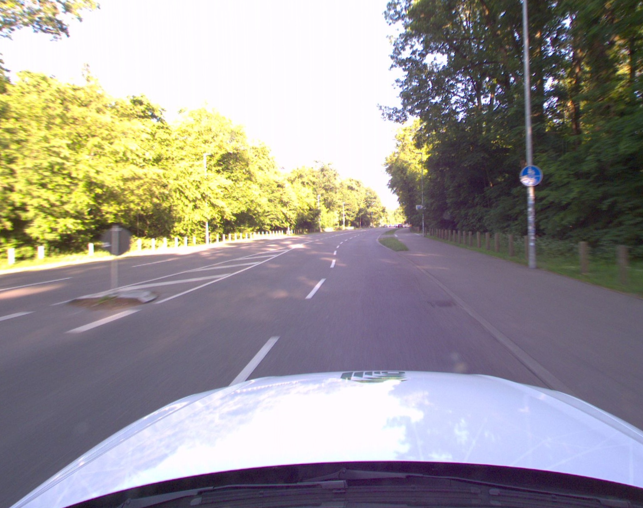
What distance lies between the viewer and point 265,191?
2357 inches

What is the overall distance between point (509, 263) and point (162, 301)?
1005 centimetres

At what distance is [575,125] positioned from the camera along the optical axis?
613 inches

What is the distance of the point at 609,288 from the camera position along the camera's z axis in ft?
24.2

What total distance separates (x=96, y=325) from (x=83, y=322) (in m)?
0.35

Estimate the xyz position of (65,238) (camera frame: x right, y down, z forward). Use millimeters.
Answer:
(-14843, -1072, 25207)

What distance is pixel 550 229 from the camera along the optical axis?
15.3 m

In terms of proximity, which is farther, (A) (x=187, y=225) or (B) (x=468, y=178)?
(A) (x=187, y=225)

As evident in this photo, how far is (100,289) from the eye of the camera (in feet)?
34.7

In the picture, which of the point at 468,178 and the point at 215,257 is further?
the point at 468,178

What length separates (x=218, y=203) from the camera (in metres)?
37.9

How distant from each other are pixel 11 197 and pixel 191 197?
16.2 meters

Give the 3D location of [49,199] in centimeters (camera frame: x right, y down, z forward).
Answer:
(-1292, -269, 2062)

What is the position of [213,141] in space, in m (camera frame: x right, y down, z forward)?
(-10.92, -11.70, 41.70)

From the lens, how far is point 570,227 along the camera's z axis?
1433cm

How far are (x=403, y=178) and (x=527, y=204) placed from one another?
4340 centimetres

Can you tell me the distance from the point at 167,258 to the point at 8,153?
11910mm

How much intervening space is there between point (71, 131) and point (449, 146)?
73.9ft

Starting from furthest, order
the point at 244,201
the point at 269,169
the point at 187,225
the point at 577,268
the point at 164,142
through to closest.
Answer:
the point at 269,169 > the point at 244,201 > the point at 164,142 > the point at 187,225 > the point at 577,268

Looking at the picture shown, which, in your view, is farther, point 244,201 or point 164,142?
point 244,201

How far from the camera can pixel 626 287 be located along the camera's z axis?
23.4 feet

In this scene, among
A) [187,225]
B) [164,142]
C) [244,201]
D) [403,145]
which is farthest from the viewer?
[403,145]

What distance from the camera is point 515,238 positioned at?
1778 cm
